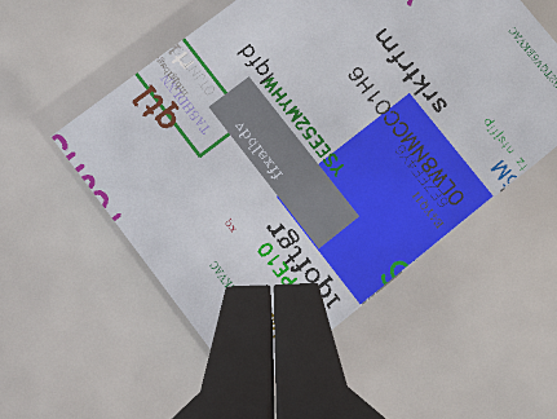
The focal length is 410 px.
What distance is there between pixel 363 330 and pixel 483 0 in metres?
0.16

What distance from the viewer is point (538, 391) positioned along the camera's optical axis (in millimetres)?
196

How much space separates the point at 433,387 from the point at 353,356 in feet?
0.13

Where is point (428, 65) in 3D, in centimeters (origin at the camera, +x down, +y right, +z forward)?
(-6.5, 6.7, 17.9)

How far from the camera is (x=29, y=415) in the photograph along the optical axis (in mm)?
188

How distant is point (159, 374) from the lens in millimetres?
190

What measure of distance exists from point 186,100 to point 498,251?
6.27 inches

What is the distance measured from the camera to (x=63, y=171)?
0.617 ft

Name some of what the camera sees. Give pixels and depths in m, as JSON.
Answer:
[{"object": "book", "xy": [331, 117], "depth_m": 0.178}]

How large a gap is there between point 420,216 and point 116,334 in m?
0.14

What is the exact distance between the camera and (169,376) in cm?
19.0

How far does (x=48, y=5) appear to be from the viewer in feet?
0.61

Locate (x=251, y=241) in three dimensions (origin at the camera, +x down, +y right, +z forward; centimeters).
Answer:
(1.3, -1.2, 17.7)

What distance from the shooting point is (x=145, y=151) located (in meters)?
0.17

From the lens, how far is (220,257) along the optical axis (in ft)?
0.58
